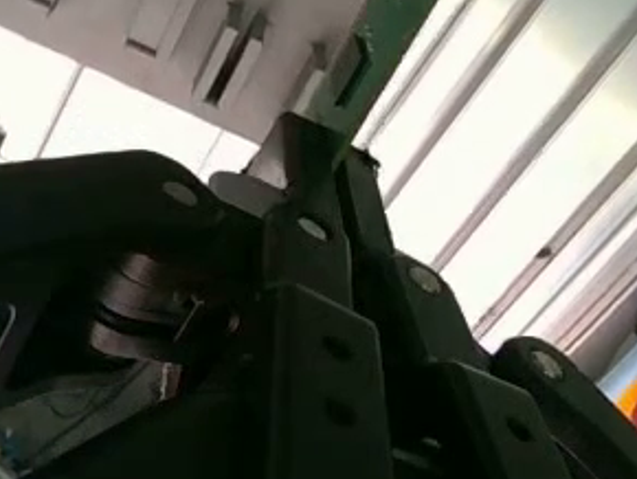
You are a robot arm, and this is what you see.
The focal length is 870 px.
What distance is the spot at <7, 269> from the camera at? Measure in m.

0.090 meters

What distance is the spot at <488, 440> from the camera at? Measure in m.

0.092 meters

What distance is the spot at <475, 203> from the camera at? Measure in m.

0.387 meters

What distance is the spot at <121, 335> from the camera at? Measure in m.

0.111 meters

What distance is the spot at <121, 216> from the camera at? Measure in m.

0.104 meters

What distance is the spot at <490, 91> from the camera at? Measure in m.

0.358 meters

